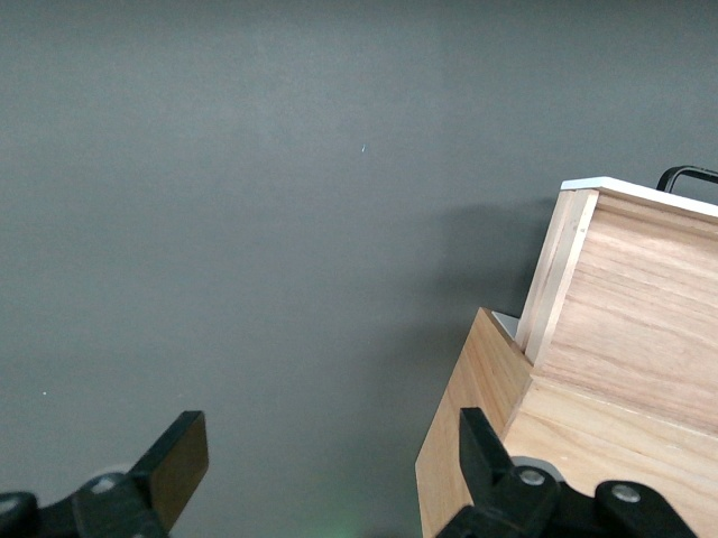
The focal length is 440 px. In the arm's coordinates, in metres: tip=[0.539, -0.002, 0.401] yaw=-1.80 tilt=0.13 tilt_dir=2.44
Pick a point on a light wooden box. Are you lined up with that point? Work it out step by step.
Light wooden box: at (605, 382)
Going straight down, the gripper lands at: (373, 257)
Error right in the picture ≈ 0.252 m
Error up in the picture ≈ -0.120 m
Picture right, in the arm's axes = (cos(yaw), sin(yaw)) = (cos(-1.80), sin(-1.80)) = (-0.227, -0.974)
Picture up, in the arm's axes = (-sin(yaw), cos(yaw)) = (0.974, -0.227)
Move = error right · picture right + error up · picture up = 0.252 · (-0.227, -0.974) + (-0.120) · (0.974, -0.227) = (-0.174, -0.218) m
New position = tip + move = (0.539, -0.002) + (-0.174, -0.218) = (0.365, -0.220) m
Distance to move = √((-0.174)² + (-0.218)²) = 0.279 m
Lined up (within 0.02 m)? 0.279 ≥ 0.02, so no
